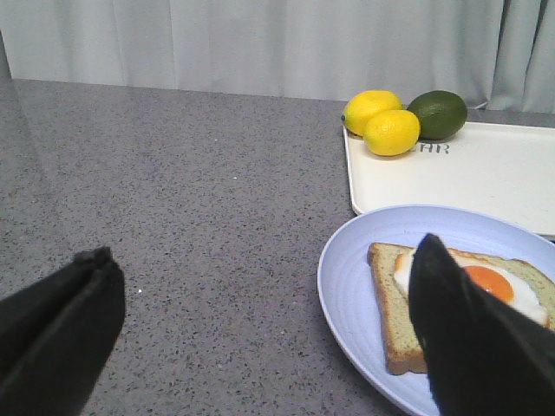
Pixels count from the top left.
The depth at the plate @ (347, 287) is thirty-five centimetres.
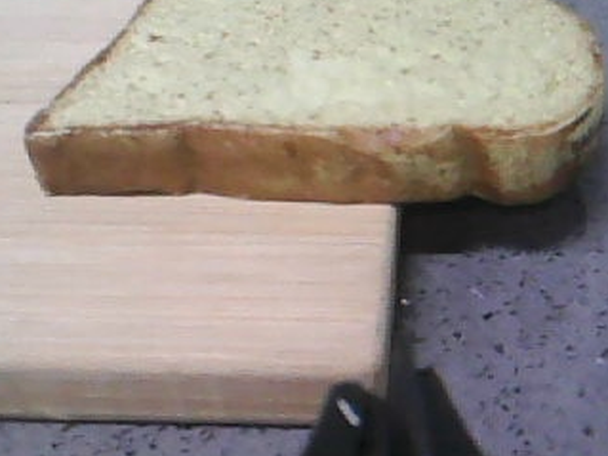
The depth at the surface at (559, 392) is twenty centimetres.
